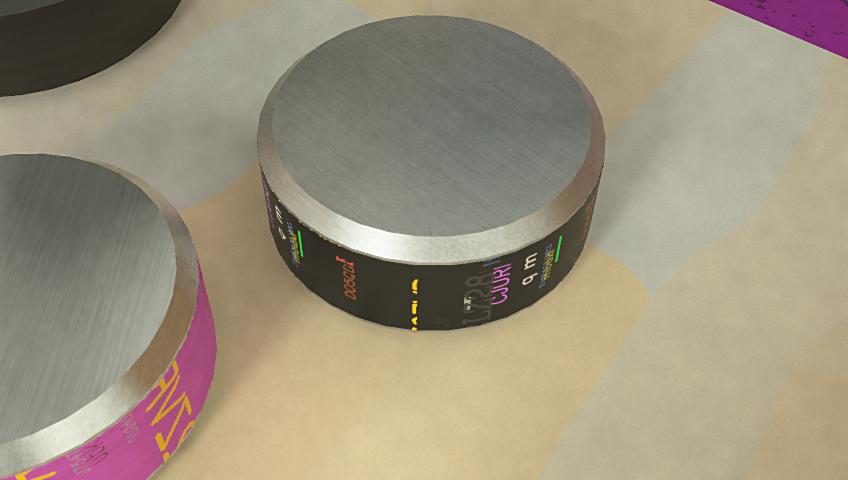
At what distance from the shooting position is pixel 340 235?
221 mm

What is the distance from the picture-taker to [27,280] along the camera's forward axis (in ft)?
0.68

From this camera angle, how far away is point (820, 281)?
0.26 metres

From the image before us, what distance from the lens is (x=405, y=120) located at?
0.24 m

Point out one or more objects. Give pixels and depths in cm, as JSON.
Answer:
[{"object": "can", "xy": [430, 172], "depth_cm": 23.0}]

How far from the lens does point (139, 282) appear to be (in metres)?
0.21

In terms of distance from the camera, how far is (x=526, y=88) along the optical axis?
24.9 centimetres

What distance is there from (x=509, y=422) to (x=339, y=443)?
3.9 cm

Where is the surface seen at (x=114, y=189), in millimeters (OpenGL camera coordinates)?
(-70, 11, -225)

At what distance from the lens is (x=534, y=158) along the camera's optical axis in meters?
0.23

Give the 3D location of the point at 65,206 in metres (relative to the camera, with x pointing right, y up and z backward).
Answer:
(-0.079, 0.007, -0.222)

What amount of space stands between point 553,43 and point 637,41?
0.087 feet

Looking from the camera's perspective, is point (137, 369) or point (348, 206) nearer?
point (137, 369)

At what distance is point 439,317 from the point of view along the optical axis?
0.23 metres

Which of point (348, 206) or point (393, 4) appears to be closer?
point (348, 206)

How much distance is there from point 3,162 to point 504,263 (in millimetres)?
117

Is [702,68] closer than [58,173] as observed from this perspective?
No

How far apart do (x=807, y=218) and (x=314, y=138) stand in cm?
13.4
